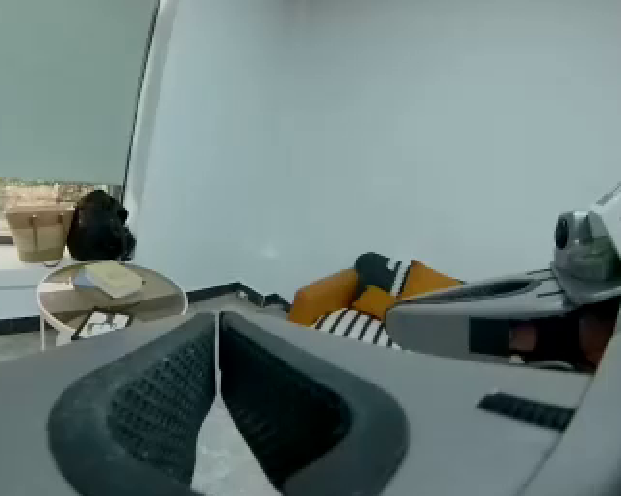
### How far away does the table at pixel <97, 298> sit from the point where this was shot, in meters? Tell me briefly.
0.99 metres, roughly.

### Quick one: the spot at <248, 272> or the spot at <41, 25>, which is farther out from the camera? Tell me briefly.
I think the spot at <248, 272>.

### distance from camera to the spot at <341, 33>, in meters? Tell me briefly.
Estimated at 1.90 metres.

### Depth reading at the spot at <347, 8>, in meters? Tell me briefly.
1.84 metres or so.

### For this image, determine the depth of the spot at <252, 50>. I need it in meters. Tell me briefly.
1.79 metres, roughly.

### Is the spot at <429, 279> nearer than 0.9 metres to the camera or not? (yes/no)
No

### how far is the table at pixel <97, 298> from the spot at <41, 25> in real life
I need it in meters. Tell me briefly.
It's about 1.42 metres.

